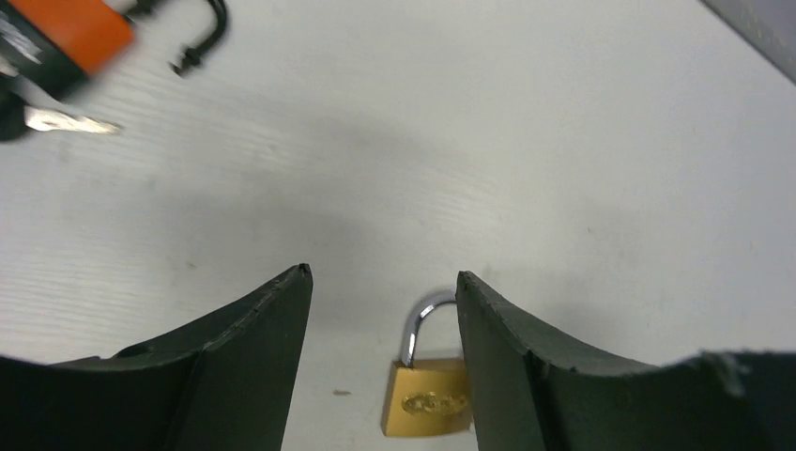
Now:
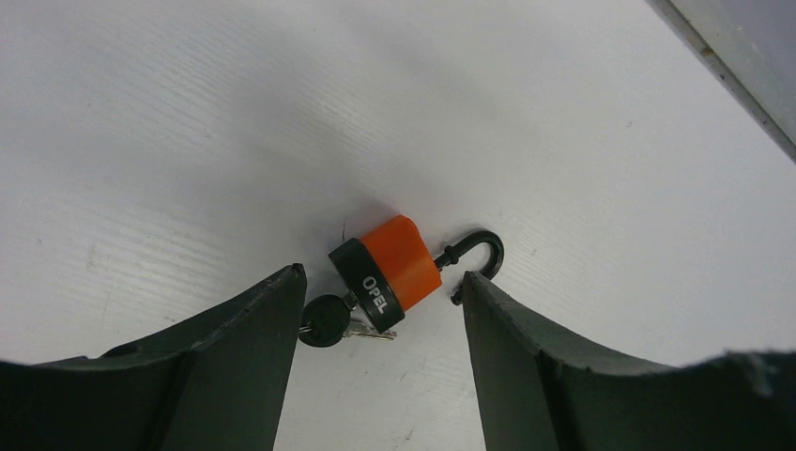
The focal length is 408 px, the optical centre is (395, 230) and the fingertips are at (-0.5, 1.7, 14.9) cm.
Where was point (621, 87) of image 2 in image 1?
out of view
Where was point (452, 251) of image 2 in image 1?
[147, 2]
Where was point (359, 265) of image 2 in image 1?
out of view
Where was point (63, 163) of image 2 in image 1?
out of view
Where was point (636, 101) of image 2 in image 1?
out of view
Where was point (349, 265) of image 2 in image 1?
out of view
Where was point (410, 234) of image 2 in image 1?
out of view
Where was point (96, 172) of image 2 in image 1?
out of view
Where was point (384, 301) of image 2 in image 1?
[31, 43]
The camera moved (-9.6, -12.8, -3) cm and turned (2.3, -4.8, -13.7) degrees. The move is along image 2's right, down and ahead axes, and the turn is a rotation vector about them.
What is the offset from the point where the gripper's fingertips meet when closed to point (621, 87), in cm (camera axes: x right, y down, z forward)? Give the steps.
Same point in image 1: out of view, so can't triangulate
Depth ~ 22.8 cm
Right of the camera ~ 12.8 cm
Down from the camera ~ -8.1 cm
Offset = (right, down, depth) - fingertips = (12.8, -8.1, 22.8) - (-0.5, 1.7, 14.9) = (13.3, -9.8, 7.9) cm
Between the fingers? no
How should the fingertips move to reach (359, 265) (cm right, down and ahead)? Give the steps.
Same point in image 1: out of view, so can't triangulate
Depth ~ 18.6 cm
Right of the camera = (x - centre x) * depth / focal length = (359 - 395) * 18.6 / 408 = -1.6 cm
Down from the camera = (y - centre y) * depth / focal length = (265 - 230) * 18.6 / 408 = 1.6 cm
Offset = (right, down, depth) - fingertips = (-1.6, 1.6, 18.6) - (-0.5, 1.7, 14.9) = (-1.1, -0.1, 3.7) cm
Between the fingers? no
